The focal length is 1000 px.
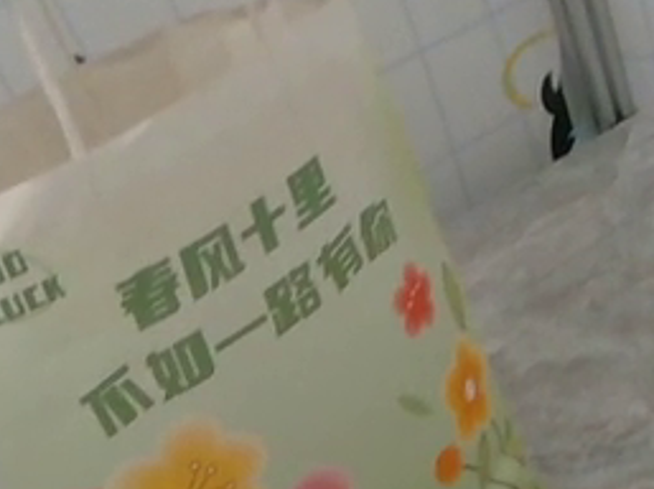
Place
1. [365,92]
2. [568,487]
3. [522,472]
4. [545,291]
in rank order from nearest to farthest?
1. [365,92]
2. [522,472]
3. [568,487]
4. [545,291]

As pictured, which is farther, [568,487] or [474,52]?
[474,52]

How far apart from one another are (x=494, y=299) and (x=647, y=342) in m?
0.132

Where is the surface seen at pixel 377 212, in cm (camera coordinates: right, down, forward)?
(1.9, -1.1, 37.2)

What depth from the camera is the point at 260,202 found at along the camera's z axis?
338 millimetres

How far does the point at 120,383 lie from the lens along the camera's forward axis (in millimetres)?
323

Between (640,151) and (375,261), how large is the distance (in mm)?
488

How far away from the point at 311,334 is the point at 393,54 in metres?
0.519

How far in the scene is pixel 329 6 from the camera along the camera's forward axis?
0.359 metres

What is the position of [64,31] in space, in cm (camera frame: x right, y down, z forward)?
(-18.7, -15.0, 72.9)

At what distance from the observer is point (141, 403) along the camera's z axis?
1.075 feet

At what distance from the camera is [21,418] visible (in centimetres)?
31.4

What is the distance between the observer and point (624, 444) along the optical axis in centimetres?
49.1

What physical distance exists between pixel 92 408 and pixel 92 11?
47.3 centimetres

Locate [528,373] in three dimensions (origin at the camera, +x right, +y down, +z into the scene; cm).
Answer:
(11.8, 7.6, 58.0)

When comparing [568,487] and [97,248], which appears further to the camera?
[568,487]

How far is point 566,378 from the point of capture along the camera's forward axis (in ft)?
1.845

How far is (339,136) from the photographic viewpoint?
1.172ft

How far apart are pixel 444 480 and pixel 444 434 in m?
0.020

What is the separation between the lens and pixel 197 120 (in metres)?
0.322

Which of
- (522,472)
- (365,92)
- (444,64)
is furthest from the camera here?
(444,64)

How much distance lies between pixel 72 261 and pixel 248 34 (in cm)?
18.8

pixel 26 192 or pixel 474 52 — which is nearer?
pixel 26 192
